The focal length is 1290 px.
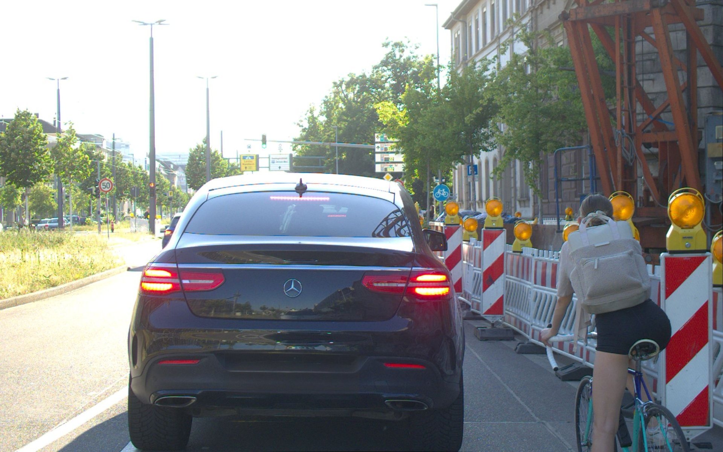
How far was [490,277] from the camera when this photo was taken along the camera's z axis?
1747 centimetres

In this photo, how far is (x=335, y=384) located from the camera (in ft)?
22.8

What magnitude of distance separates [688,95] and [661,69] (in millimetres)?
2903

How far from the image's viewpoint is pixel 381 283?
23.4 feet

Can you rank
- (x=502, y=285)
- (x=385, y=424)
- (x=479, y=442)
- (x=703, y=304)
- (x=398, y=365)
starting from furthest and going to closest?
1. (x=502, y=285)
2. (x=479, y=442)
3. (x=385, y=424)
4. (x=703, y=304)
5. (x=398, y=365)

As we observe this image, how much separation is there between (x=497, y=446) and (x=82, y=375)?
456 cm

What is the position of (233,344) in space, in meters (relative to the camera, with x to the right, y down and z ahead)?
(-0.69, 0.67, 7.06)

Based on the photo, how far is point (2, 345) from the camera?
549 inches

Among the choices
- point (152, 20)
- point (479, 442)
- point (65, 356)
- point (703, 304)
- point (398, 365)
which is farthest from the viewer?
point (152, 20)

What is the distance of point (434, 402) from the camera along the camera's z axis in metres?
7.02

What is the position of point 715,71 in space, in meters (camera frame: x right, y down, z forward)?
(4.71, -1.97, 17.05)

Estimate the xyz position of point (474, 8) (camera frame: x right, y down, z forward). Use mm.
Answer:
(6043, -11057, 67420)

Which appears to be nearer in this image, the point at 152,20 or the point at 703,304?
the point at 703,304

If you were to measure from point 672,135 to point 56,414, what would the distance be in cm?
915

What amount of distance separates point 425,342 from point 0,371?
598 cm

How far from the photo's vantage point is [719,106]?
17015 mm

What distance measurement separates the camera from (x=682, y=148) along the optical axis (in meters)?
15.8

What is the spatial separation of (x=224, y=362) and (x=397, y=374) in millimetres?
951

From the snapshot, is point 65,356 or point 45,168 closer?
point 65,356

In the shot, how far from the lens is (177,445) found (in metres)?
7.53

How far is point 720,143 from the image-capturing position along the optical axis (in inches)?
595

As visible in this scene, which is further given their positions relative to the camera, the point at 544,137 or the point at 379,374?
the point at 544,137

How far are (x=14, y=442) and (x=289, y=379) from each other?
2.40 metres
